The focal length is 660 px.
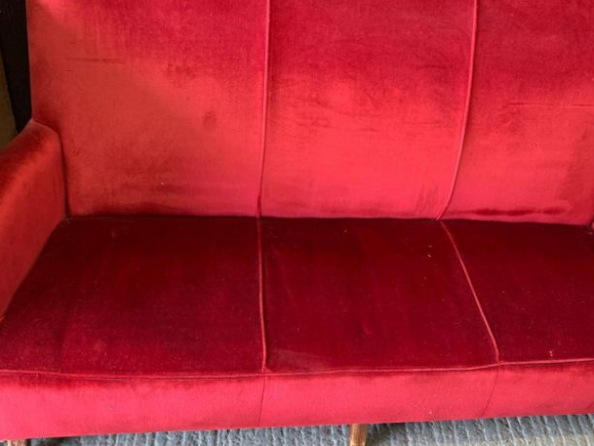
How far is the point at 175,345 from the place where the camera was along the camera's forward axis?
4.25ft

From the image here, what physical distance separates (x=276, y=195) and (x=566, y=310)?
73cm

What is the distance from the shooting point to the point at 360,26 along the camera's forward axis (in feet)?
4.91

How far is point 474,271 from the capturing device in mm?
1542

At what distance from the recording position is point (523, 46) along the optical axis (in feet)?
5.08

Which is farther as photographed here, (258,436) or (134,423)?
(258,436)

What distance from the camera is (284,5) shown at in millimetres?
1467

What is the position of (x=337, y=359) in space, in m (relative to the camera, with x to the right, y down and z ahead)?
(0.08, 0.27, 1.32)

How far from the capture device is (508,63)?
1.56 meters

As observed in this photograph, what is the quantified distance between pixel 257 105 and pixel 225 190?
0.22 m

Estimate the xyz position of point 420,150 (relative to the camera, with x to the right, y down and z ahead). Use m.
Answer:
(0.30, -0.18, 1.61)

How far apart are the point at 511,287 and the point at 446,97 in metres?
0.47

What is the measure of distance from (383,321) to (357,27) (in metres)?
0.66

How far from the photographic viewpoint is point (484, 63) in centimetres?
155

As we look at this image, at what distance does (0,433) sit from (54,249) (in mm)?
381

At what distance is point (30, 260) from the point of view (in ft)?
4.66

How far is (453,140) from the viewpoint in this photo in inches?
63.3

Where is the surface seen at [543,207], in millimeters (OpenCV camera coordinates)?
(653, -41, 1716)

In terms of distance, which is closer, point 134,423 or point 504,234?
point 134,423

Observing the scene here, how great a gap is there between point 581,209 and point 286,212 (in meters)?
0.79

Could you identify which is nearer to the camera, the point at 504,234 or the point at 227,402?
the point at 227,402
